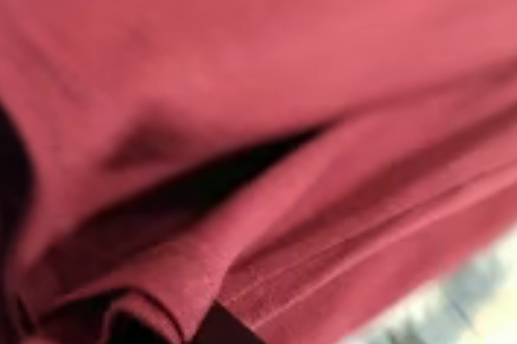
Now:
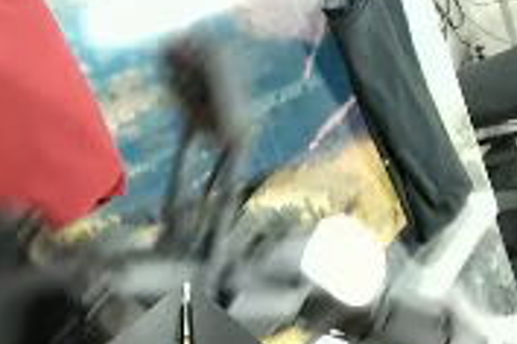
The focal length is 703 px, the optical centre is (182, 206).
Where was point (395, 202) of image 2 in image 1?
out of view
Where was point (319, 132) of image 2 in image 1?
out of view
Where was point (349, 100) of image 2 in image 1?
out of view
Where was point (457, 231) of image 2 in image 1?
out of view
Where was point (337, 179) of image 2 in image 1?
out of view
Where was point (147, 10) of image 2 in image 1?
out of view
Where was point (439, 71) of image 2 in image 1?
out of view
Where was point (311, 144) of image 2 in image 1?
out of view
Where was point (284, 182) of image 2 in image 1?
out of view
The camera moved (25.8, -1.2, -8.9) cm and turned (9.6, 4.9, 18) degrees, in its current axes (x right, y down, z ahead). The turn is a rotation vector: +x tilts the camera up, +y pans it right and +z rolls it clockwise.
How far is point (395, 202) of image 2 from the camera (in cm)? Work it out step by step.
Match in image 1: out of view, so can't triangulate
Depth: about 94.1 cm
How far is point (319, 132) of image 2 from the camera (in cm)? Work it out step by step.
Match in image 1: out of view, so can't triangulate
Depth: about 83.0 cm
